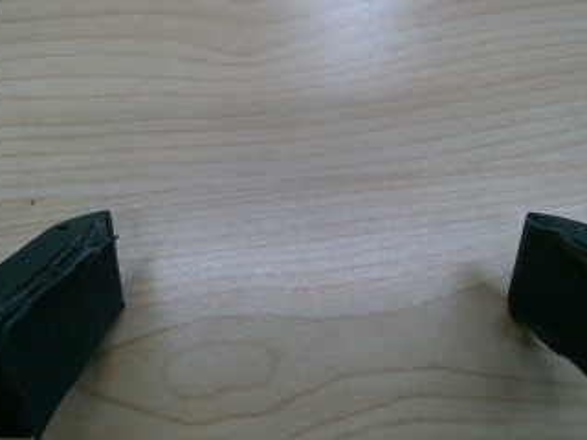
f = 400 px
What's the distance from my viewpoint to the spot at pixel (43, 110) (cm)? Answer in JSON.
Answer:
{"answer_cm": 11.8}
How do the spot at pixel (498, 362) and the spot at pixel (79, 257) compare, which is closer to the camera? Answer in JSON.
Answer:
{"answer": "spot at pixel (79, 257)"}
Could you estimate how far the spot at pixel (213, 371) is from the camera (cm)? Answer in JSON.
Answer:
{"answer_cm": 8.9}
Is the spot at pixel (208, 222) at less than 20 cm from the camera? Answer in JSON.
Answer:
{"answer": true}
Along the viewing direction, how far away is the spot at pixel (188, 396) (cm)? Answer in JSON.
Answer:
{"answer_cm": 8.7}
